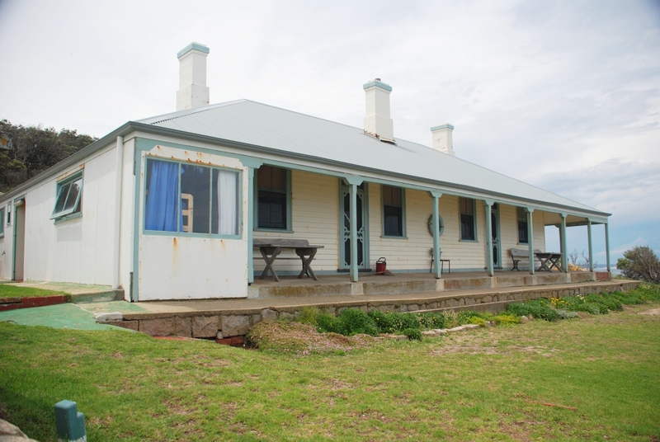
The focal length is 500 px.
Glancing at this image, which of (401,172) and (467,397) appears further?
(401,172)

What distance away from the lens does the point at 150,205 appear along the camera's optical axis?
7852 millimetres

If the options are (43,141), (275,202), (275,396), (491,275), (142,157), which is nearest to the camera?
(275,396)

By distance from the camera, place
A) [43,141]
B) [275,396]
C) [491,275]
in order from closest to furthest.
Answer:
[275,396], [491,275], [43,141]

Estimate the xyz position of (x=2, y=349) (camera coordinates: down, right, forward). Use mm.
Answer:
(1230, -3137, 4820)

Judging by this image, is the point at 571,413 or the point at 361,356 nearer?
the point at 571,413

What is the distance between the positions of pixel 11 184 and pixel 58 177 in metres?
16.2

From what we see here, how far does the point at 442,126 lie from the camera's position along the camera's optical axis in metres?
21.6

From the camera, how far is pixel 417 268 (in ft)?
49.0

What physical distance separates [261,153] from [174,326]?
3.77 m

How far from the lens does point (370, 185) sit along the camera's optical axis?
1361 cm

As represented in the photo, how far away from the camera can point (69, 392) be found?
403 cm

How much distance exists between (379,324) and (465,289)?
5270mm

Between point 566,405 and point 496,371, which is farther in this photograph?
point 496,371

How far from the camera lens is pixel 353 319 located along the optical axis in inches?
326

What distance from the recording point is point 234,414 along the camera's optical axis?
4051 millimetres

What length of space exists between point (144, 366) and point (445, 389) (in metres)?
2.99

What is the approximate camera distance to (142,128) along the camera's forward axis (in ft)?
25.4

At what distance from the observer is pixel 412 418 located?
427 cm

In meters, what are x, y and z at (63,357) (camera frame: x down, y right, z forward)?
(1.30, -2.53, 4.79)

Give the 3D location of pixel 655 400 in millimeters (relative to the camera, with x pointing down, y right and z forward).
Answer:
(1832, 3323, 5133)

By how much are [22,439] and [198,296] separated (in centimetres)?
562

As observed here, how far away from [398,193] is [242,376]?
402 inches
